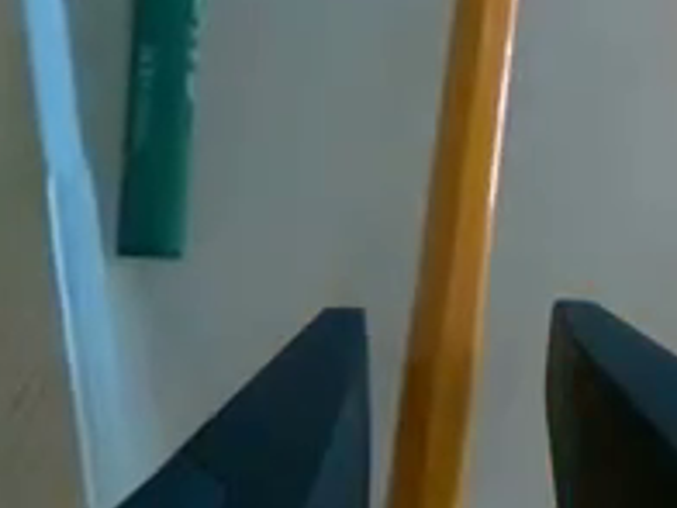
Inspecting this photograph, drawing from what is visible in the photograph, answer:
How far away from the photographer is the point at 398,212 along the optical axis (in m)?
0.15

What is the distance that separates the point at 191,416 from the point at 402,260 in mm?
34

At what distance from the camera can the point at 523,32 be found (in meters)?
0.15

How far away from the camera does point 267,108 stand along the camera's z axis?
14.3 centimetres

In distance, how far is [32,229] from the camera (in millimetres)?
133

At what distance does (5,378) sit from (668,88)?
0.10m

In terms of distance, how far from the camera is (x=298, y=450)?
7.4 centimetres

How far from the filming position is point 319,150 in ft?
0.48

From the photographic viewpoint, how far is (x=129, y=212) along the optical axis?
0.14 meters

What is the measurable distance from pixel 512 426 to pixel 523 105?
0.04 meters

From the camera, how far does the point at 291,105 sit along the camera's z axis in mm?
144

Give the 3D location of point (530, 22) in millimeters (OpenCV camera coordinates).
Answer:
(27, -33, 156)

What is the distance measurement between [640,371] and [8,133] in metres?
0.08

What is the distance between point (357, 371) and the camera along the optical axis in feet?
0.29

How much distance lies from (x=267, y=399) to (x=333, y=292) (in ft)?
0.21

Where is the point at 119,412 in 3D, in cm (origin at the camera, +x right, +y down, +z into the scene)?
(-2.6, 1.9, 13.7)

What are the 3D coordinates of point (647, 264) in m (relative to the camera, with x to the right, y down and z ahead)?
(0.045, 0.001, 0.162)
